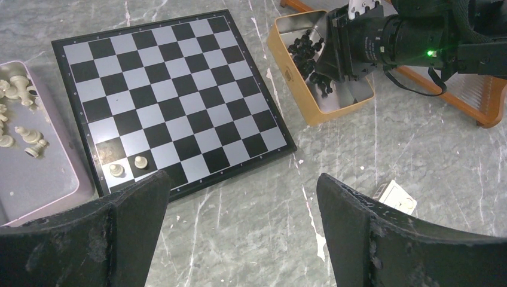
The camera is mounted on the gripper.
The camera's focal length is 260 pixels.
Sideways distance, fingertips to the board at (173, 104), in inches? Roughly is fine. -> left by 4 inches
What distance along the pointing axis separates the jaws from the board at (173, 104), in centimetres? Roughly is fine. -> 21 centimetres
